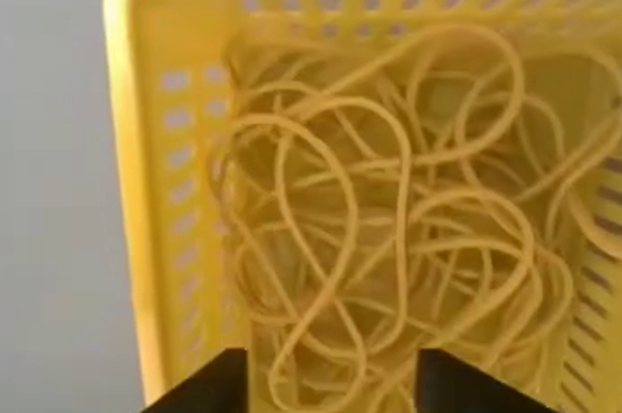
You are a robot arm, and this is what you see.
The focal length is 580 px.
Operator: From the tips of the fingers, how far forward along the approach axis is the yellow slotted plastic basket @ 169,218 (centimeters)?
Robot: Approx. 1.0 centimeters
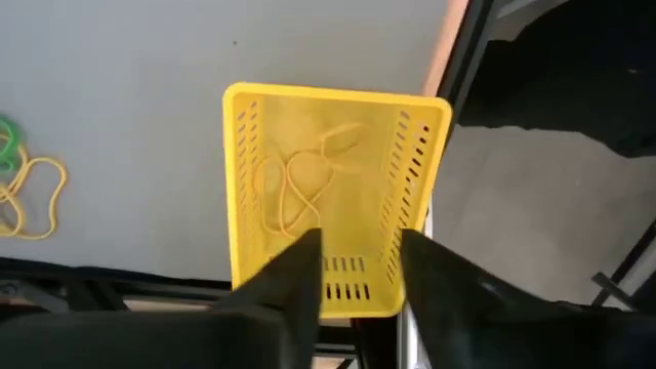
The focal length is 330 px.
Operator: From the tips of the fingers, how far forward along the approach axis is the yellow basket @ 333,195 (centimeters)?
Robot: Approx. 13.2 centimeters
